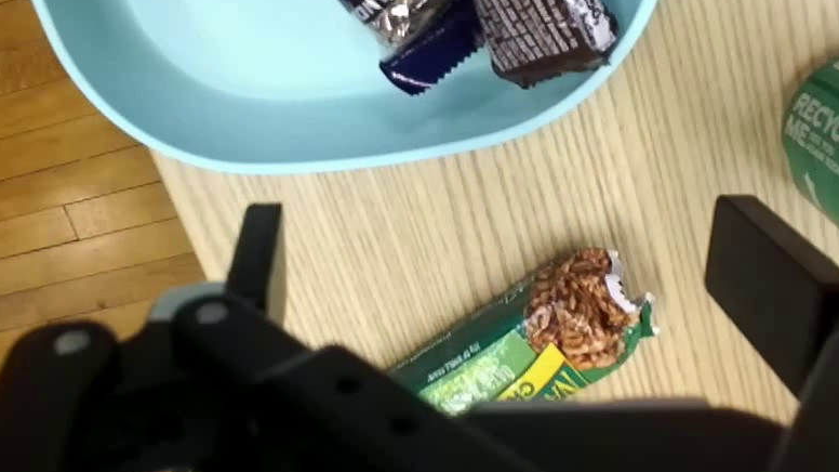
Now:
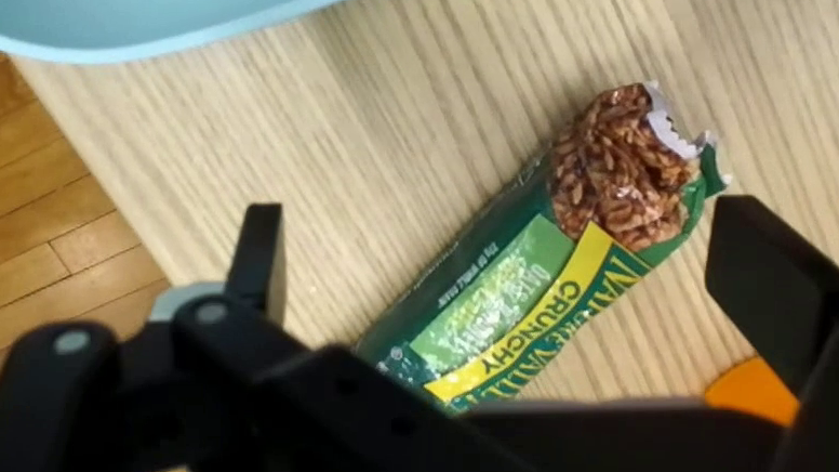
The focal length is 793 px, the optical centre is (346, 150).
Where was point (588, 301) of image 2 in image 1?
[539, 399]
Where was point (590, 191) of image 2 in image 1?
[555, 321]
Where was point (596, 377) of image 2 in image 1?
hidden
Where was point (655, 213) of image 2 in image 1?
[599, 346]
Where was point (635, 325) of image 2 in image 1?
hidden
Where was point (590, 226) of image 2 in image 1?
[550, 346]
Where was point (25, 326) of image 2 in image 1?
[27, 279]
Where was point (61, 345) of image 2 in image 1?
on the gripper
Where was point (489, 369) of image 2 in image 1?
hidden
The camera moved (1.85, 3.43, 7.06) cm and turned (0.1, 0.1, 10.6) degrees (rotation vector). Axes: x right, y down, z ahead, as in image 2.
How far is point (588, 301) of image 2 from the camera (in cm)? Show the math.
Match in image 1: (539, 399)
Lens distortion: small
With the camera's turn undone = (539, 399) rotated by (-0.1, -0.1, -10.6) degrees = (580, 361)
Shift in y = 361 - 301 = 60 px
Pixels from centre = 361 - 150 = 211 px
Depth = (focal length * move down - pixels from centre * move ahead) / shift = (793 * 3.43 - 211 * 7.06) / 60 = (2719.99 - 1489.66) / 60 = 1230.33 / 60 = 20.5 cm
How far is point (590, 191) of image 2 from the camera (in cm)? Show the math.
Match in image 1: (555, 321)
Lens distortion: small
With the camera's turn undone = (555, 321) rotated by (-0.1, -0.1, -10.6) degrees = (582, 281)
Shift in y = 281 - 191 = 90 px
Pixels from centre = 281 - 150 = 131 px
Depth = (focal length * move down - pixels from centre * move ahead) / shift = (793 * 3.43 - 131 * 7.06) / 90 = (2719.99 - 924.86) / 90 = 1795.13 / 90 = 19.9 cm
